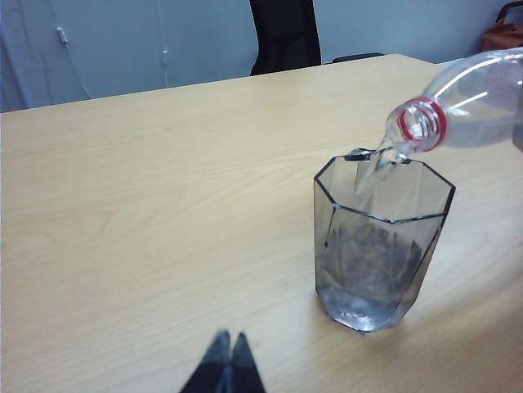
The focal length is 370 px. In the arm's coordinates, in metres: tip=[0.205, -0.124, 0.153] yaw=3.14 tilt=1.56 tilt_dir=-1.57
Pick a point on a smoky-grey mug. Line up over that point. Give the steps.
Smoky-grey mug: pixel (380, 246)
Going straight down, the gripper lands: below the picture
Error right in the picture ~ 0.071 m
Error up in the picture ~ 0.108 m
Picture right, in the arm's axes = (cos(yaw), sin(yaw)) = (cos(3.14), sin(3.14)) = (-1.000, 0.002)
Picture up, in the arm's axes = (-sin(yaw), cos(yaw)) = (-0.002, -1.000)
Move = error right * picture right + error up * picture up = 0.071 * (-1.000, 0.002) + 0.108 * (-0.002, -1.000) = (-0.071, -0.108) m
New position = tip + move = (0.205, -0.124) + (-0.071, -0.108) = (0.134, -0.232) m
Length of the move = sqrt((-0.071)**2 + (-0.108)**2) = 0.129 m
Lined up before moving (within 0.02 m)? 0.129 >= 0.02, so no
